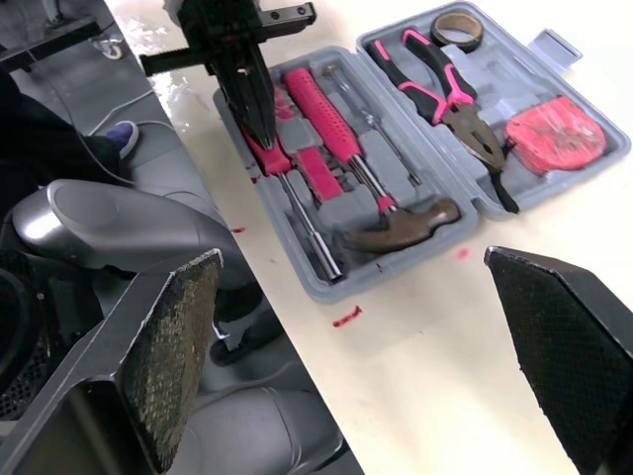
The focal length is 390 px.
Distance of point <526, 221> from the lens? Use centimeters. Format: JSON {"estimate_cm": 25.1}
What depth would a depth sensor at the camera report for point <379, 330>? Use centimeters. Format: JSON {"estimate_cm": 22.3}
From point <401, 297>, how far is point <180, 324>? Use centimeters. Format: JSON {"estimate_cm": 17.6}
does point <554, 77> sit further than 16 centimeters away from the lens
Format: JSON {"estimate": true}
What's the distance to point <180, 324> from the camera position? Use centimeters. Format: JSON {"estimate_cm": 7.4}
What is the distance between the camera and point <560, 74>? Use centimeters. Format: JSON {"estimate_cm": 29.9}
How far is point <554, 77> away from point <523, 201>? Use centimeters. Format: JSON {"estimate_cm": 12.3}
Checking: how far is point <523, 201> from my camera right now? Use centimeters. Format: JSON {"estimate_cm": 24.6}
